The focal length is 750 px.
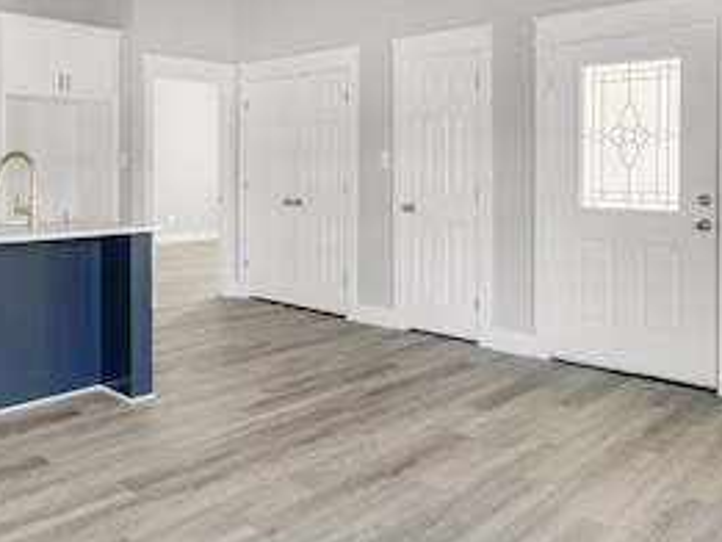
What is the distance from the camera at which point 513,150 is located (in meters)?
4.80

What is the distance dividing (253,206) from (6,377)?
3.20m

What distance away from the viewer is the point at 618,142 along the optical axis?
4.34 meters

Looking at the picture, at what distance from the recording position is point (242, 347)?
16.5ft

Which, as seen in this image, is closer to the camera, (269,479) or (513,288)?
(269,479)

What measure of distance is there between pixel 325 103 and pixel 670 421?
3.42 meters

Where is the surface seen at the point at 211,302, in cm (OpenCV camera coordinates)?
(-128, 23, 649)

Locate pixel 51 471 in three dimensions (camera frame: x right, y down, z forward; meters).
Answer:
(-1.23, 0.77, 3.08)

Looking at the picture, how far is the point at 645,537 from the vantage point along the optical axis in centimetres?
268

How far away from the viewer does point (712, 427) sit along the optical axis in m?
3.70

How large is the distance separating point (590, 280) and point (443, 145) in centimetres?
135

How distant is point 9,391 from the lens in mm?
3682

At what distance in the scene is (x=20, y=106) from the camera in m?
6.09

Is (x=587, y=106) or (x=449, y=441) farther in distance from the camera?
(x=587, y=106)

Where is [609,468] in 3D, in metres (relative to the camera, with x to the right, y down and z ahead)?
(1.00, 0.77, 3.22)

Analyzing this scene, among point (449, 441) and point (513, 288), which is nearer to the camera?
point (449, 441)

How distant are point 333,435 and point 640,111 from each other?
247 centimetres

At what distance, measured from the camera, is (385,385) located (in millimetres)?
4275

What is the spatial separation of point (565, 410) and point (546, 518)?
117 cm

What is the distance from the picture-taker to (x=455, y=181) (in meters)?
5.15

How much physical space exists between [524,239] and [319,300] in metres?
1.96

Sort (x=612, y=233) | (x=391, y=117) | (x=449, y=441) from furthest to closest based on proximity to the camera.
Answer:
1. (x=391, y=117)
2. (x=612, y=233)
3. (x=449, y=441)

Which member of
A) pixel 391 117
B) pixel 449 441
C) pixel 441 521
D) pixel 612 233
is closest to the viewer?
pixel 441 521
